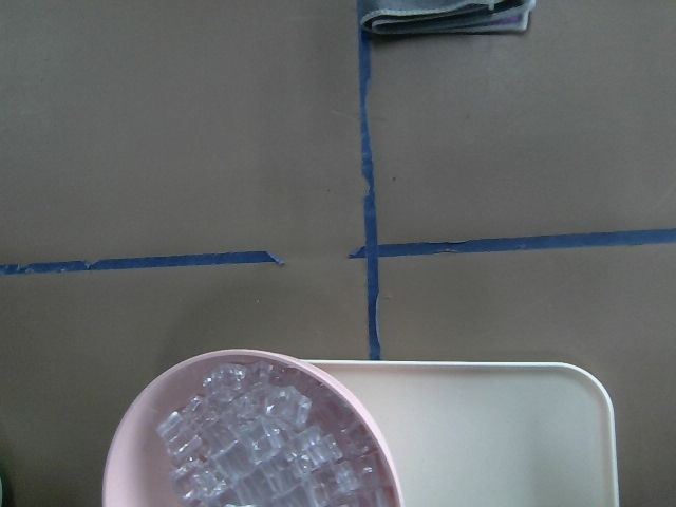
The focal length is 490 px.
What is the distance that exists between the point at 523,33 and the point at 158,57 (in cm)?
32.2

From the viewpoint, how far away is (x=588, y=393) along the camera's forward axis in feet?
1.140

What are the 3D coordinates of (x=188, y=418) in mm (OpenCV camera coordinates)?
(-112, 124, 363)

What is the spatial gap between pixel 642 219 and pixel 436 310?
0.529 ft

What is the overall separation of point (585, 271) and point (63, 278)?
1.509ft

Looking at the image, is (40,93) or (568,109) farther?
(40,93)

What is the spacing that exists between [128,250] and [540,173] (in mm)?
363

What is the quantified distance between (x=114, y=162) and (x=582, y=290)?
421mm

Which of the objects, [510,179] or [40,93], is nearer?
[510,179]

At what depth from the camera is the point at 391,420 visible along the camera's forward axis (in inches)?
15.04

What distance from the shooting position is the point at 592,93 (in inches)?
14.34

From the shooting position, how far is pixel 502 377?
36.4cm

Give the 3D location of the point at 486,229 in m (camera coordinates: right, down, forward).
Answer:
(0.114, -0.017, 0.377)

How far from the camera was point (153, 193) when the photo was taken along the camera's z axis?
450 millimetres

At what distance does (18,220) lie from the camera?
486mm

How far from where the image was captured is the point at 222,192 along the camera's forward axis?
434 millimetres

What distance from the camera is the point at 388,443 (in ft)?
1.251

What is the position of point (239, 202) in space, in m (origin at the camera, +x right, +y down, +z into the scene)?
(-0.088, -0.044, 0.429)

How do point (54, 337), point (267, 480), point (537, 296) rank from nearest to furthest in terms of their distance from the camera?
point (267, 480) → point (537, 296) → point (54, 337)

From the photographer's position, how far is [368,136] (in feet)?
1.327

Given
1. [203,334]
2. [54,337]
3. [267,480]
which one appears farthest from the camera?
[54,337]

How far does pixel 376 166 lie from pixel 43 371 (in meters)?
0.372

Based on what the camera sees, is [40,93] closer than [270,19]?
No
